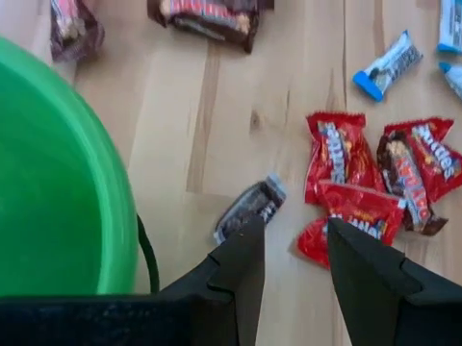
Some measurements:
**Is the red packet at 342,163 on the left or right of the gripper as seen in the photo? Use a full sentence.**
Horizontally, the red packet at 342,163 is offset from the gripper to the right.

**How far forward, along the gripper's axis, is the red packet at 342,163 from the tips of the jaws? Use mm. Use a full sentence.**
Moving straight along its axis, the tool tip reaches the level of the red packet at 342,163 after 145 millimeters.

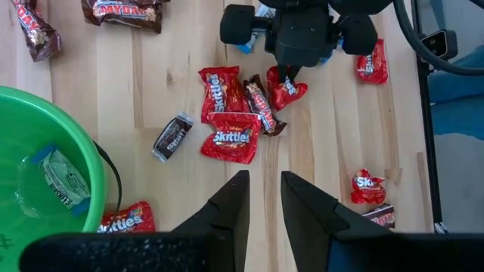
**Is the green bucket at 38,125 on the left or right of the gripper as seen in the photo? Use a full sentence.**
Horizontally, the green bucket is offset from the gripper to the left.

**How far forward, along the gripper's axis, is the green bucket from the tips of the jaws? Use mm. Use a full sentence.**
Moving straight along its axis, the tool tip reaches the level of the green bucket after 145 millimeters.

